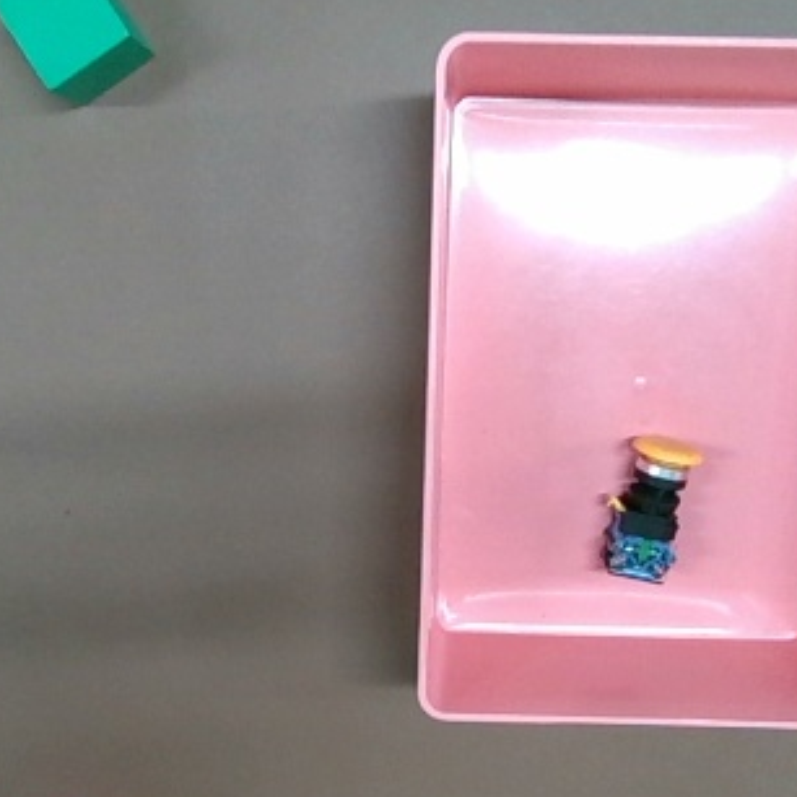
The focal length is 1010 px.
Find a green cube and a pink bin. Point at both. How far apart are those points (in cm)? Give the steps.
Green cube: at (63, 14), depth ≈ 47.7 cm
Pink bin: at (699, 237), depth ≈ 54.2 cm
Gap across the image ≈ 33.6 cm
Depth gap = 54.2 − 47.7 = 6.5 cm
Distance = √(gap across the image² + depth gap²) = √(33.6² + 6.5²) = 34.2 cm
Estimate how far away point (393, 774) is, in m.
0.64
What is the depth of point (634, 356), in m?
0.56
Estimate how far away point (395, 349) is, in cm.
56.6
